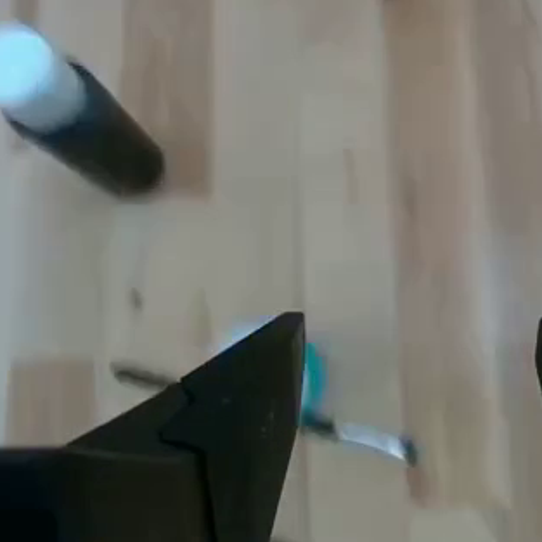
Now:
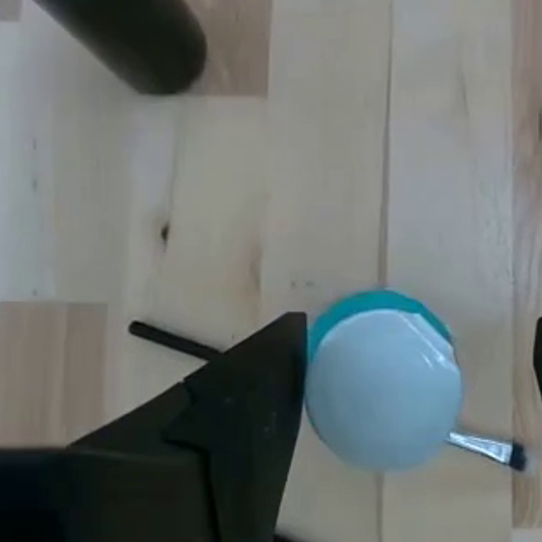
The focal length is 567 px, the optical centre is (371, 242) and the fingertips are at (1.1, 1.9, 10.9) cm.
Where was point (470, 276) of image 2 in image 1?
[367, 311]
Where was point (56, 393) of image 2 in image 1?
[56, 428]
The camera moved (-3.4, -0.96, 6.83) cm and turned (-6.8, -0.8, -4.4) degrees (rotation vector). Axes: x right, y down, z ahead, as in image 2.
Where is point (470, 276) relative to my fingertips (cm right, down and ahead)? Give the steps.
Same point in image 1: (367, 311)
Lens distortion: small
Corrected for the turn = (367, 311) rotated by (6.8, 0.8, 4.4) degrees = (372, 243)
Shift in x = 372 - 470 = -98 px
Pixels from centre = 372 - 371 = 1 px
Depth = (focal length * move right - pixels from centre * move ahead) / shift = (567 * (-3.4) - 1 * 6.83) / (-98) = (-1927.8 - 6.83) / (-98) = -1934.63 / (-98) = 19.7 cm
Right of the camera = (x - centre x) * depth / focal length = (470 - 371) * 19.7 / 567 = 3.4 cm
Down from the camera = (y - centre y) * depth / focal length = (276 - 242) * 19.7 / 567 = 1.2 cm
Offset = (right, down, depth) - fingertips = (3.4, 1.2, 19.7) - (1.1, 1.9, 10.9) = (2.3, -0.7, 8.8) cm
Between the fingers? no
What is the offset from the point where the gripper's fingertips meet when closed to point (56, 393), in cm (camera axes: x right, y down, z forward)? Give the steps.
Same point in image 1: (56, 428)
Lens distortion: small
Corrected for the turn = (56, 428) rotated by (6.8, 0.8, 4.4) degrees = (65, 332)
Shift in y = 332 - 393 = -61 px
Pixels from centre = 332 - 242 = 90 px
Depth = (focal length * move down - pixels from centre * move ahead) / shift = (567 * (-0.96) - 90 * 6.83) / (-61) = (-544.32 - 614.7) / (-61) = -1159.02 / (-61) = 19.0 cm
Right of the camera = (x - centre x) * depth / focal length = (56 - 371) * 19.0 / 567 = -10.6 cm
Down from the camera = (y - centre y) * depth / focal length = (393 - 242) * 19.0 / 567 = 5.1 cm
Offset = (right, down, depth) - fingertips = (-10.6, 5.1, 19.0) - (1.1, 1.9, 10.9) = (-11.7, 3.2, 8.1) cm
Between the fingers? no
